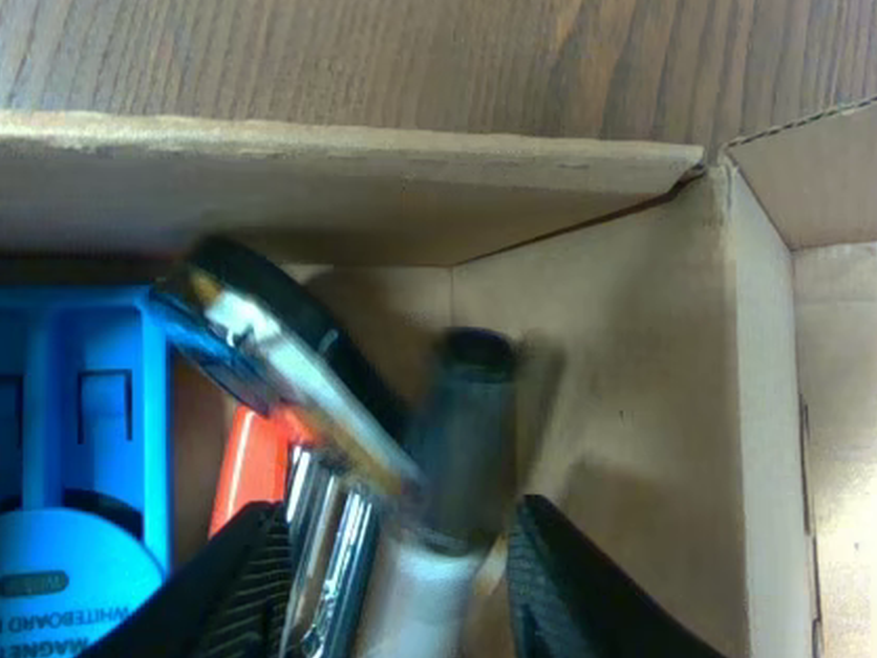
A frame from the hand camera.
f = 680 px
Check whether the end effector's approach axis comes within 30 mm of the dark-capped pen. Answer: Yes.
Check whether the end effector's approach axis comes within 40 mm of the blue case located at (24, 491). Answer: No.
What's the along-axis gap between the gripper tips and the blue case, in mm? Answer: 35 mm.
how much further does the gripper need to advance to be level with the dark-capped pen
Use mm. Answer: 35 mm.
